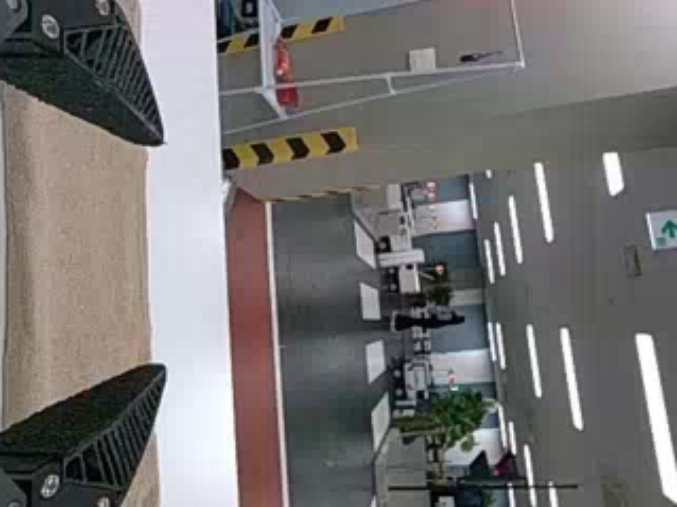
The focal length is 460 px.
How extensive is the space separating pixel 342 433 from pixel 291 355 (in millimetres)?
1735

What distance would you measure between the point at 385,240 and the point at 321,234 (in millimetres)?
4257

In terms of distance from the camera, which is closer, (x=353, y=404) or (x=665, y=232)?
(x=665, y=232)

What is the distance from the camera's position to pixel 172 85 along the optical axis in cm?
59.4

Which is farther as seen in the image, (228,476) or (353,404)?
(353,404)

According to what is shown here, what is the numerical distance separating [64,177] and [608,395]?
5.41 m

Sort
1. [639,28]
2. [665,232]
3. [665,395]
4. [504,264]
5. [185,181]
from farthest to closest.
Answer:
[504,264]
[665,395]
[665,232]
[639,28]
[185,181]

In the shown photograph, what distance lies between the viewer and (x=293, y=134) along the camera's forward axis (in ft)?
7.65

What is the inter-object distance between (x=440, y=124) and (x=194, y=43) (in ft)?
5.56

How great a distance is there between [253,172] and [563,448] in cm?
648.4

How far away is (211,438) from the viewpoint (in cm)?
59.1

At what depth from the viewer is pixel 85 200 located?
14.19 inches

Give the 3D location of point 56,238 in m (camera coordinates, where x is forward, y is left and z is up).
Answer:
(0.323, 0.197, 0.010)

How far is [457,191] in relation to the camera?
988.0 cm

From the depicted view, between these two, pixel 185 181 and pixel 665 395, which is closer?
pixel 185 181

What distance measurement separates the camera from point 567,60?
2.07 metres

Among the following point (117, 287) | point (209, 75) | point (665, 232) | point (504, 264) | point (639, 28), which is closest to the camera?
point (117, 287)

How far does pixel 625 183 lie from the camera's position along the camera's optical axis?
368.9cm

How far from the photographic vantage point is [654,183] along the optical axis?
3.19 metres

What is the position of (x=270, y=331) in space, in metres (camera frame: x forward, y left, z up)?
(3.264, 0.478, -0.554)

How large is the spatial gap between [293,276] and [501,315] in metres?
5.71

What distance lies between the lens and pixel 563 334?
5.94 meters

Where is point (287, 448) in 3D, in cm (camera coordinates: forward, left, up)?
(332.3, 36.6, -140.9)
